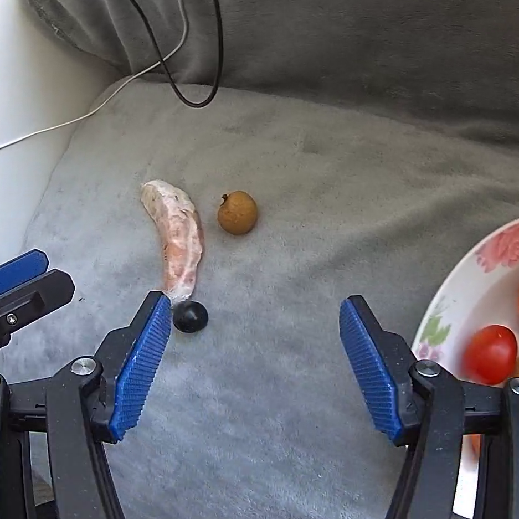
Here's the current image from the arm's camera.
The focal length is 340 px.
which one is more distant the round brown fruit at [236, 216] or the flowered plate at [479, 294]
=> the round brown fruit
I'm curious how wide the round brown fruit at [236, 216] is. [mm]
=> 26 mm
